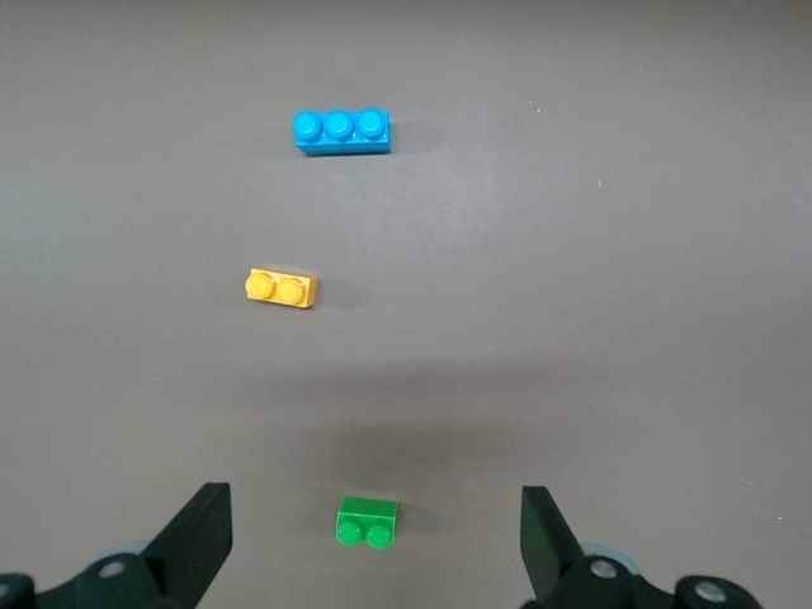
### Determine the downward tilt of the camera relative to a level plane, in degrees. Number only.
85

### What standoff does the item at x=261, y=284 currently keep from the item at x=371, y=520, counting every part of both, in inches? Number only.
8.6

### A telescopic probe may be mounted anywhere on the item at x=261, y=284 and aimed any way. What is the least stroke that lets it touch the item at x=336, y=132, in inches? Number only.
4.9

